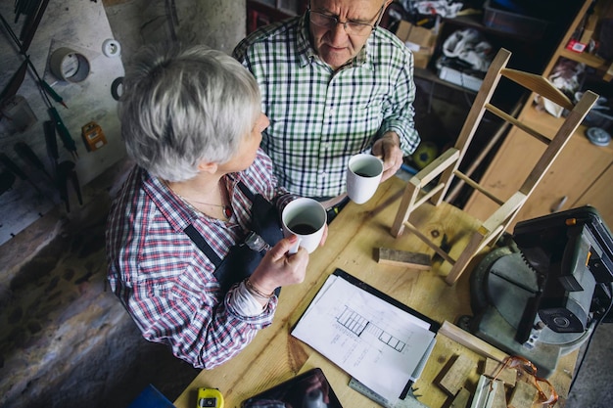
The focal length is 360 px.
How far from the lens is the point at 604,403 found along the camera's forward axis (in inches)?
90.4

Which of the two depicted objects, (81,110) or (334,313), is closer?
(334,313)

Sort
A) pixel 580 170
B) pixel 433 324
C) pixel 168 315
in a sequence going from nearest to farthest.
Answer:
pixel 168 315 < pixel 433 324 < pixel 580 170

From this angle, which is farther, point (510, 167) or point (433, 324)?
point (510, 167)

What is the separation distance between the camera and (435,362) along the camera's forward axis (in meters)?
1.18

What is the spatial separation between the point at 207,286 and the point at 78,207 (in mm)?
1206

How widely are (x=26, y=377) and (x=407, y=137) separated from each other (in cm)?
230

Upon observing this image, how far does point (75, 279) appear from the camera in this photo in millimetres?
2027

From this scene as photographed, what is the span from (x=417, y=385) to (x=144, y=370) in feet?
5.95

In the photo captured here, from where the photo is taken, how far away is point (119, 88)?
1742 mm

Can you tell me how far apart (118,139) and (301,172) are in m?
0.99

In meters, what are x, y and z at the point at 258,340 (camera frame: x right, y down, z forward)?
(-0.16, 0.45, 1.20)

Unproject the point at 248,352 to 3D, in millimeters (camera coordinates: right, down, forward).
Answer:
(-189, 483, 1177)

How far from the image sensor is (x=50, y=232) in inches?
72.2

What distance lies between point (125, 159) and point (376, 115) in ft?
4.56

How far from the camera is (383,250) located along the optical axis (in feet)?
4.68

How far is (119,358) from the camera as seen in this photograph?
2260mm

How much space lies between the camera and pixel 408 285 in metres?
1.37

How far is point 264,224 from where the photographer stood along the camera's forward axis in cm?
129

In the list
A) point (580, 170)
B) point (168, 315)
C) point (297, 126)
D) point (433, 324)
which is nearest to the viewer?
point (168, 315)

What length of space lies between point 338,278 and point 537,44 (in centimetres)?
233

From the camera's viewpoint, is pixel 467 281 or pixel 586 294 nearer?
pixel 586 294

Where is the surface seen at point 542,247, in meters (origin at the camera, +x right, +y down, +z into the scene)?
(0.76, 0.14, 1.17)
